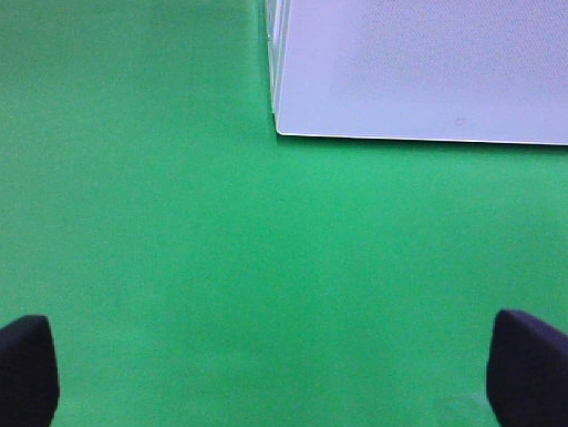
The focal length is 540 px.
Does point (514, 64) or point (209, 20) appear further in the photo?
point (209, 20)

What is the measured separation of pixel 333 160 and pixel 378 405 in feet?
0.757

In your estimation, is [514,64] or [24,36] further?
[24,36]

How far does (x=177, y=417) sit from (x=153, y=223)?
0.161m

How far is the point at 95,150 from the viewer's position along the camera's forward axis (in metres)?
0.496

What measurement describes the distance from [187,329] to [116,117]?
0.244 meters

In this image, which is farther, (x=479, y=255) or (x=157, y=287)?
(x=479, y=255)

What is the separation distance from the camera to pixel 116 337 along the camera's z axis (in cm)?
37.8

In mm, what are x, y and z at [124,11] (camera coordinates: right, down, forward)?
(-190, -240, 651)

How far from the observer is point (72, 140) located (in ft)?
1.645

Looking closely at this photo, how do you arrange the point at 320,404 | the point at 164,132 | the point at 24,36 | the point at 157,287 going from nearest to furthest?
the point at 320,404
the point at 157,287
the point at 164,132
the point at 24,36

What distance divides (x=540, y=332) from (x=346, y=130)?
41.7 centimetres

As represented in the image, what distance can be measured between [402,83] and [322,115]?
74 millimetres

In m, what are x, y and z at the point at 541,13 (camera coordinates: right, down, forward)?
(0.202, -0.156, 0.435)

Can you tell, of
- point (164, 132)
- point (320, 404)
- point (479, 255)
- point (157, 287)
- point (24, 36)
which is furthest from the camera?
point (24, 36)

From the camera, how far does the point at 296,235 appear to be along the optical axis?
45.0cm

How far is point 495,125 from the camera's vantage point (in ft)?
1.697

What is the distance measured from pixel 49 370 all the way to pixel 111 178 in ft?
1.242

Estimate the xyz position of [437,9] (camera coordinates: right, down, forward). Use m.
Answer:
(0.119, -0.158, 0.428)

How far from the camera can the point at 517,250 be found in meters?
0.458

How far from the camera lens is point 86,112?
1.732 feet

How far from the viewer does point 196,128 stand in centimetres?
52.6

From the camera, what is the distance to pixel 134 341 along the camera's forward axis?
0.378 m
